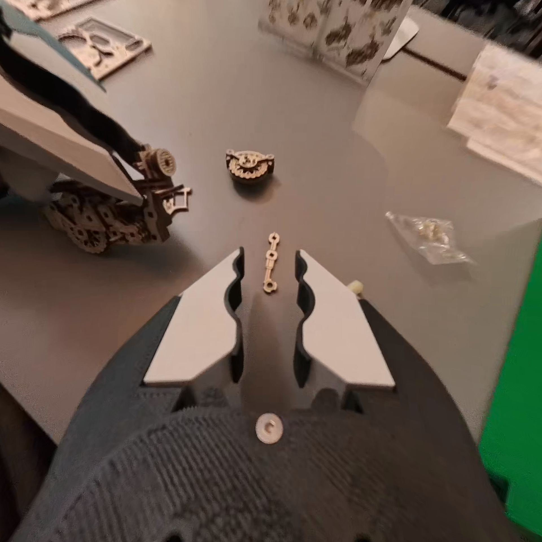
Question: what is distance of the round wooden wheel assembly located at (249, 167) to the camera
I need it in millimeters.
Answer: Roughly 194 millimeters.

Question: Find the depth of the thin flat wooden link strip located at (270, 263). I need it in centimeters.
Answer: Approximately 17.9 centimeters.

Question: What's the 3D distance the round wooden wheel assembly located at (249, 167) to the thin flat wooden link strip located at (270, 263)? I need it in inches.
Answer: 3.4 inches

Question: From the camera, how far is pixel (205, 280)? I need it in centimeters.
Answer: 10.3 centimeters from the camera.

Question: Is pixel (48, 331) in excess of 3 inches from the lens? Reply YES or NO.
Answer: YES

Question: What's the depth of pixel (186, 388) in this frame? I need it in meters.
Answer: Pixel (186, 388) sits about 0.062 meters away.

